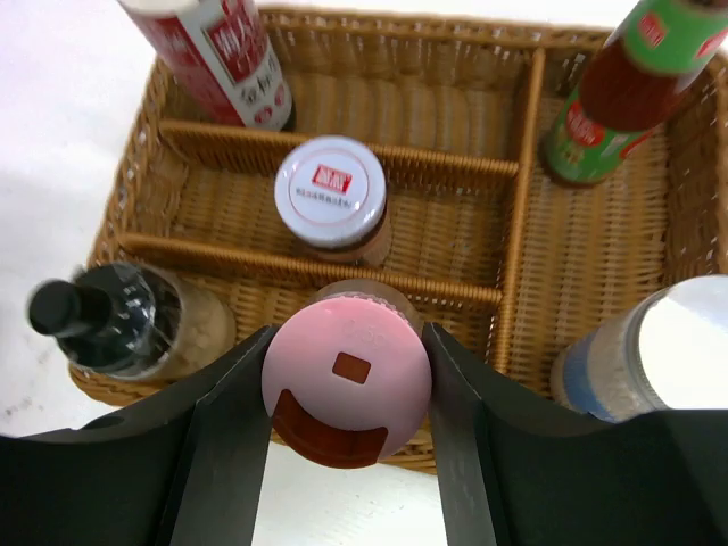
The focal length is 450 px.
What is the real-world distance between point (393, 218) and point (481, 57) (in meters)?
0.13

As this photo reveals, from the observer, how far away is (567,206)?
32.3 cm

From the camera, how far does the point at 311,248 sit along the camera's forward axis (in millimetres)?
257

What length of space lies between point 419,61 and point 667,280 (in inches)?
9.19

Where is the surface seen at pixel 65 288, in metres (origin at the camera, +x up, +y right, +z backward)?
(-0.005, -0.133, -0.196)

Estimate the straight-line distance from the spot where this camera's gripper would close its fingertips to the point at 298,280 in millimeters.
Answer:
168

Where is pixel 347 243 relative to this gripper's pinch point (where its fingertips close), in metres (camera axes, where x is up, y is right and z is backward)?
(0.038, -0.005, -0.099)

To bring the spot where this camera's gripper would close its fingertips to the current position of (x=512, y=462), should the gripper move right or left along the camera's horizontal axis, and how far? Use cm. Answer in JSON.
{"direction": "right", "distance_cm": 2.3}

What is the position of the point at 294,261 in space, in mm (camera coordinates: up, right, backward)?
(10, -45, -281)

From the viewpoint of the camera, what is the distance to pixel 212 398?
0.280ft

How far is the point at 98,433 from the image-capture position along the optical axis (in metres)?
0.06

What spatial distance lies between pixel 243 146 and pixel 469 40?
0.17 metres

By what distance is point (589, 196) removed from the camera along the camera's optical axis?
0.32 metres

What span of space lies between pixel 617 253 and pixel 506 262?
0.10 meters

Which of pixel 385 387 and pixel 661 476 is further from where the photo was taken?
pixel 385 387

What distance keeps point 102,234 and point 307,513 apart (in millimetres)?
233

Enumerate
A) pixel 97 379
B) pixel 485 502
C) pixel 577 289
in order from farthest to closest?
pixel 577 289, pixel 97 379, pixel 485 502

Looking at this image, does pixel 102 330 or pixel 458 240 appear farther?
pixel 458 240

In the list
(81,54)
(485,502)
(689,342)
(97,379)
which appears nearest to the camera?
(485,502)

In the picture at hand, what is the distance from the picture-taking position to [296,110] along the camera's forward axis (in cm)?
36.3

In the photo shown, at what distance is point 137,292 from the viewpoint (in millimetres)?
222

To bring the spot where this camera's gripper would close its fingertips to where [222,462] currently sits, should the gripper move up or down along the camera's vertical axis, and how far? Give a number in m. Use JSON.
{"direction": "down", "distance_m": 0.017}

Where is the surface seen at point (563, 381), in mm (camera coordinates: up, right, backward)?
(-61, 115, -259)

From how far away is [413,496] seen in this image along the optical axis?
0.30m

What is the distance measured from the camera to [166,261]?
0.32 metres

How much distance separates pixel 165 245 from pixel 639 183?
0.33 m

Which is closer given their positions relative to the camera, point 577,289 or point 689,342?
point 689,342
